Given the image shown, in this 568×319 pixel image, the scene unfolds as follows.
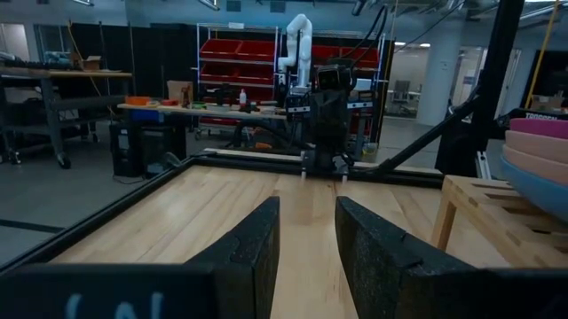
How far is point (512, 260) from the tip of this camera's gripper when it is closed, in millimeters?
150

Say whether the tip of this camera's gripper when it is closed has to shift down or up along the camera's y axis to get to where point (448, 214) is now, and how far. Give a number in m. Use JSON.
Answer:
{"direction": "down", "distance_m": 0.032}

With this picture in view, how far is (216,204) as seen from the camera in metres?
0.576

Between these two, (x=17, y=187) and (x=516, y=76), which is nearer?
(x=17, y=187)

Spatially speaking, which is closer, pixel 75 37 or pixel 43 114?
pixel 43 114

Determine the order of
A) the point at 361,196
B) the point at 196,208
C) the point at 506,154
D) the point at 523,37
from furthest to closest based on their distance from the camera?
the point at 523,37 → the point at 361,196 → the point at 196,208 → the point at 506,154

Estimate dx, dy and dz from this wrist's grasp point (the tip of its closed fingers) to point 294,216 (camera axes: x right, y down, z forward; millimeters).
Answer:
(6, 84, 436)

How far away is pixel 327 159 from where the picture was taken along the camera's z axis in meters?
0.760

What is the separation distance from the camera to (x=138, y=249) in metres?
0.415

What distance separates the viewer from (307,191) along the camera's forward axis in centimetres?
66.8

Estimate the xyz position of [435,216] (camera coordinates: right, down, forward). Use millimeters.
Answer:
(304, 111, 580)

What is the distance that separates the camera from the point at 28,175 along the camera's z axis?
9.643ft

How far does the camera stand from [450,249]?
46.4 centimetres

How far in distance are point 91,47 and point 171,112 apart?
8.115 ft

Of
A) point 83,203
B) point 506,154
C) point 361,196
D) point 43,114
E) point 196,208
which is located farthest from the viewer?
point 43,114

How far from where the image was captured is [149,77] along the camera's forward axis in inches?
174.09

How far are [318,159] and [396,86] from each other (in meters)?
4.817

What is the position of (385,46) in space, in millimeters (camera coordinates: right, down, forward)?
(1534, -1780, 4390)

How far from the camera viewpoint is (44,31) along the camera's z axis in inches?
176.58

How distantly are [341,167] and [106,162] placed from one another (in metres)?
3.609

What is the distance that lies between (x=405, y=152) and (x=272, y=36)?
411.6 centimetres

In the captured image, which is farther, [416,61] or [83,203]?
[416,61]

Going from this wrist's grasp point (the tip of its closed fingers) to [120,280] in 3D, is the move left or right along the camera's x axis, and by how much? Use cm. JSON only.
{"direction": "left", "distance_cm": 3.0}

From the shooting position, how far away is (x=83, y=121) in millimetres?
3564

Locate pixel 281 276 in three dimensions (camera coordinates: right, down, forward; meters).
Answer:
(-0.005, 0.151, 0.378)

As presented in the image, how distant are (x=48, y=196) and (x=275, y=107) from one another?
7.759 ft

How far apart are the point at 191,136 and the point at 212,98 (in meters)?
0.941
